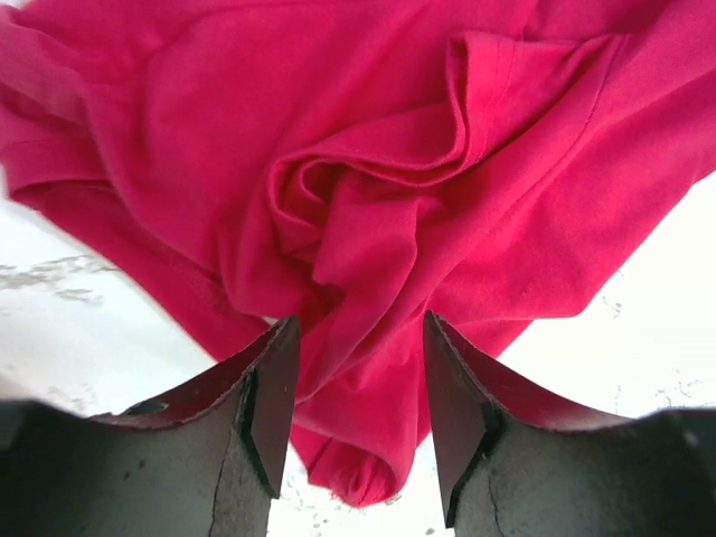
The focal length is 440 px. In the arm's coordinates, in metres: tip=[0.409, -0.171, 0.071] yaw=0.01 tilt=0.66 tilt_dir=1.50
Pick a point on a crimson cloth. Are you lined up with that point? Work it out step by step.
Crimson cloth: pixel (349, 165)
Where the gripper would land if lowered vertically: (358, 315)
Error right in the image ≈ -0.001 m
Error up in the image ≈ 0.053 m
Image right, in the arm's axes = (cos(yaw), sin(yaw)) = (cos(0.01), sin(0.01)) = (1.000, 0.010)
Image up, in the arm's axes = (-sin(yaw), cos(yaw)) = (-0.010, 1.000)
Move = error right × image right + error up × image up = -0.001 × (1.000, 0.010) + 0.053 × (-0.010, 1.000) = (-0.002, 0.053) m
Goal = tip + move = (0.409, -0.171) + (-0.002, 0.053) = (0.407, -0.118) m
Distance to move = √((-0.002)² + 0.053²) = 0.053 m
Lined up (within 0.02 m)? 0.053 ≥ 0.02, so no
